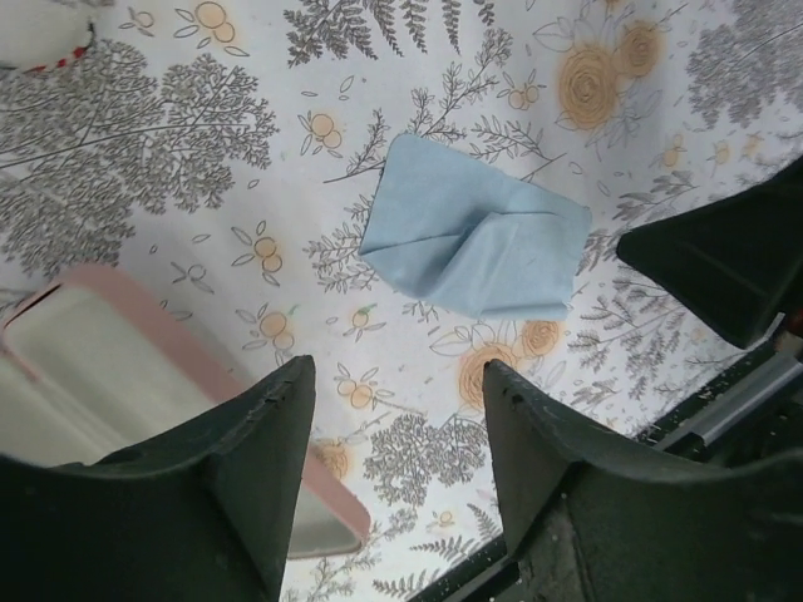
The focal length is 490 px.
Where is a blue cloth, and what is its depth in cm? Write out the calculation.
Location: (464, 237)
Opposite edges: (451, 310), (498, 171)
Size in the image = √((498 - 451)² + (310 - 171)²) = 147 px
Actual size ≈ 7.8 cm
Depth = focal length × actual size / size in the image = 490 × 7.8 / 147 = 26.0 cm
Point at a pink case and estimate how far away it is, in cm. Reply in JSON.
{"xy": [104, 281], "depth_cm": 15.7}
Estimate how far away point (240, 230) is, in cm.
21.8
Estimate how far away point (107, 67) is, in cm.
18.6
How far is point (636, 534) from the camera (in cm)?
5.4
